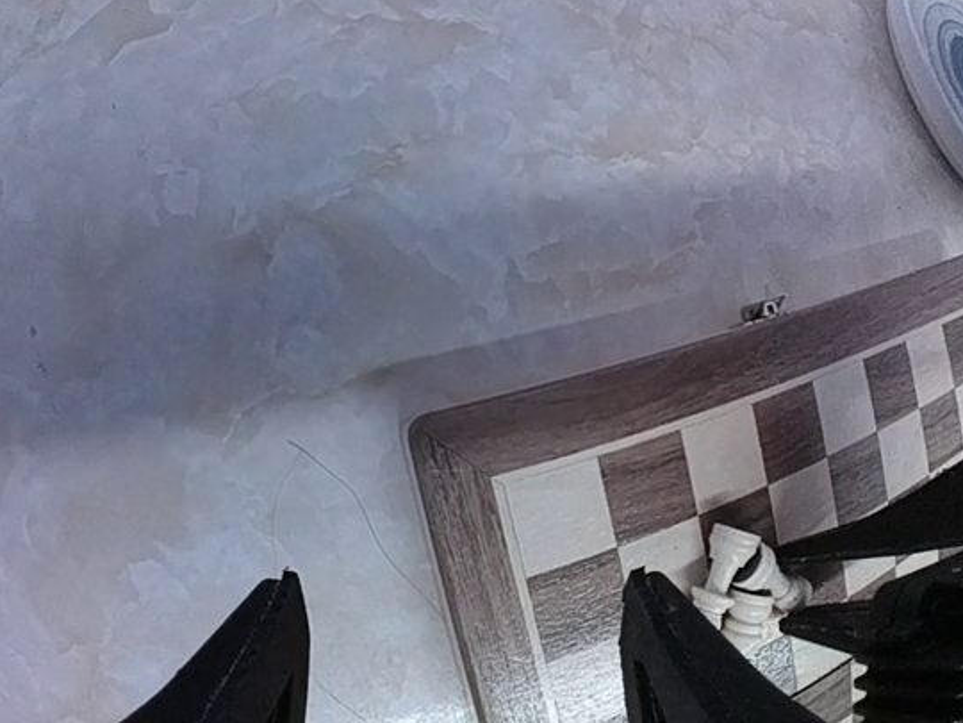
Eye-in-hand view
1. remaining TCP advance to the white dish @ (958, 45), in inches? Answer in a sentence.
The gripper's remaining advance to be level with the white dish is 10.6 inches.
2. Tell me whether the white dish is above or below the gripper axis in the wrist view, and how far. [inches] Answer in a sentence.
The up/down move of the end effector in its own frame that lines it up with the white dish is 4.1 inches up.
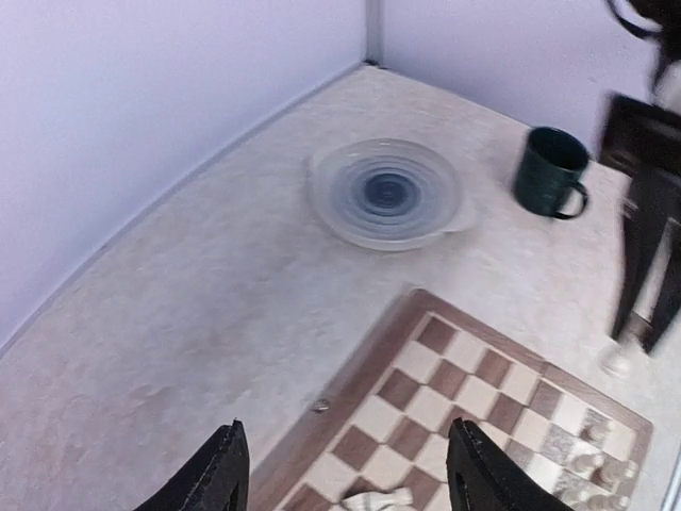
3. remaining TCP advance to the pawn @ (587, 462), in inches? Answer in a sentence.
The gripper's remaining advance to be level with the pawn @ (587, 462) is 2.9 inches.
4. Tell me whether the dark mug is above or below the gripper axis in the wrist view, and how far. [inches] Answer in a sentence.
The up/down move of the end effector in its own frame that lines it up with the dark mug is 0.3 inches up.
